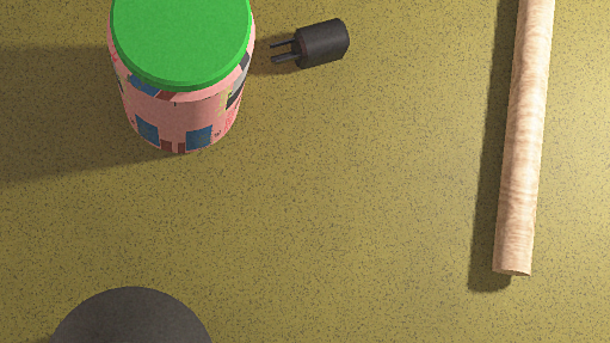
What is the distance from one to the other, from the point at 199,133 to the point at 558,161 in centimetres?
26.6

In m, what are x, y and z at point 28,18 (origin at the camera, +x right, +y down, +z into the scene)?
(-0.201, -0.111, 0.543)

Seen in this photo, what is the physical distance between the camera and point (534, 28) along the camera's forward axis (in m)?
0.573

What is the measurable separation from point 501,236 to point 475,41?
0.489 feet

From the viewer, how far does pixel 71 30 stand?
1.791 ft

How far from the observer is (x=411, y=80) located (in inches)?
22.73

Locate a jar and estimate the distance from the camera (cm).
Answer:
[180,49], 39.9 cm

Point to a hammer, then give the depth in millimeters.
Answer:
(533, 51), 569 millimeters

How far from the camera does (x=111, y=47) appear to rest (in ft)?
1.352

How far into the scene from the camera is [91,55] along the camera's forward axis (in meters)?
0.544

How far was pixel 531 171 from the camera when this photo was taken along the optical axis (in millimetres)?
550

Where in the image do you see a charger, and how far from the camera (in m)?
(315, 44), 0.533 m

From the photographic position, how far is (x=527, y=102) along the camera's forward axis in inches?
22.06

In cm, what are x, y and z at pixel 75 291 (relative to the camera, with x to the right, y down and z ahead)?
(-15.4, 8.0, 51.1)

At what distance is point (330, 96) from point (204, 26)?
178 mm

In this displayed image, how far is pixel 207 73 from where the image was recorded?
1.307 ft
